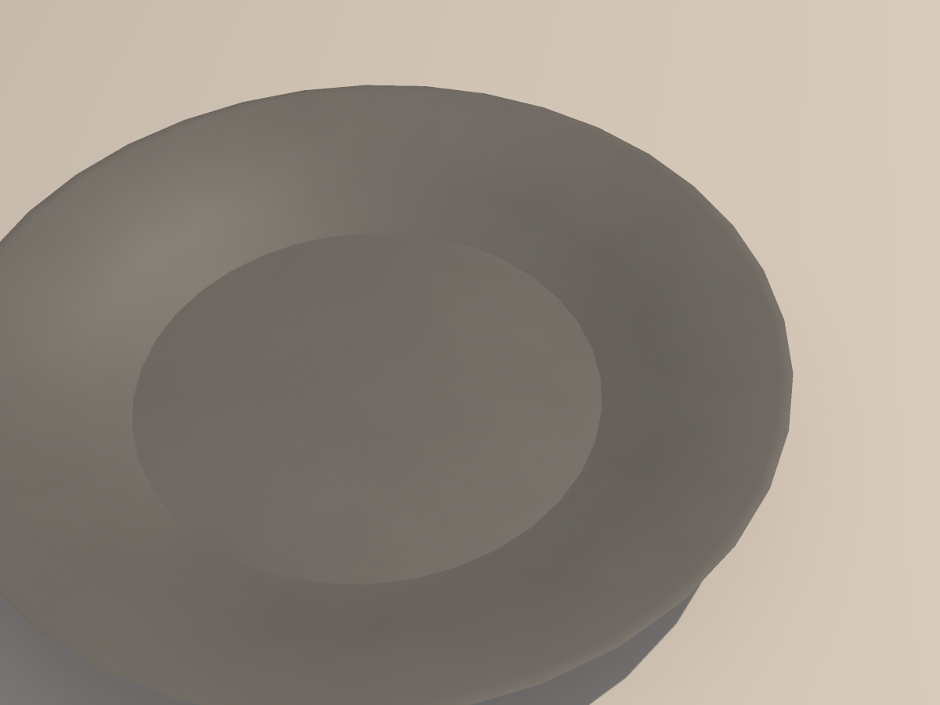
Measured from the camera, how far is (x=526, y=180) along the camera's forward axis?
41.8 cm

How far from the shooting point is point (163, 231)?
1.334ft

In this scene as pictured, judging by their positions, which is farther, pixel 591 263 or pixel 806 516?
pixel 591 263

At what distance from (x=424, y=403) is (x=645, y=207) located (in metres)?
0.089

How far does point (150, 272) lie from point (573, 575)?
15.8 centimetres

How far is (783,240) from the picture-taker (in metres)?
0.420

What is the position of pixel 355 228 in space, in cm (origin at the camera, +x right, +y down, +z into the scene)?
(-3.4, -3.7, 41.8)

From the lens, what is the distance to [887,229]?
42.3 centimetres

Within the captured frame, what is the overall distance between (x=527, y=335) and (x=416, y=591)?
0.090 metres

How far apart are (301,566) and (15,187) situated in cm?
18.0

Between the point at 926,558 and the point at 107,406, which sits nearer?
the point at 926,558

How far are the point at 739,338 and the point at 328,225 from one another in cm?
12.9

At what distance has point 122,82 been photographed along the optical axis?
0.478 meters

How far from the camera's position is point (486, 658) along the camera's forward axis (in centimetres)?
30.0

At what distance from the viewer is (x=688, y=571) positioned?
0.310 metres

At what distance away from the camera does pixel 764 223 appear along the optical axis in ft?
1.396

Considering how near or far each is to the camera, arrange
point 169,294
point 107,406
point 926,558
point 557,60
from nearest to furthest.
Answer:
point 926,558, point 107,406, point 169,294, point 557,60

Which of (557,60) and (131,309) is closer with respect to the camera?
(131,309)

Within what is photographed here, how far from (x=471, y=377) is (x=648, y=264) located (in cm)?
6.1

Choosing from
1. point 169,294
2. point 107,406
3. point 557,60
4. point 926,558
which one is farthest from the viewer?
point 557,60

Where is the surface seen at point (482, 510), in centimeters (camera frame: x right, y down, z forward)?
(0.3, 3.9, 34.6)

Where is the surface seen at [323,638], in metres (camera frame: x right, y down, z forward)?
(-0.033, 0.064, 0.312)

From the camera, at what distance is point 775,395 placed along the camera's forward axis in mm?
346
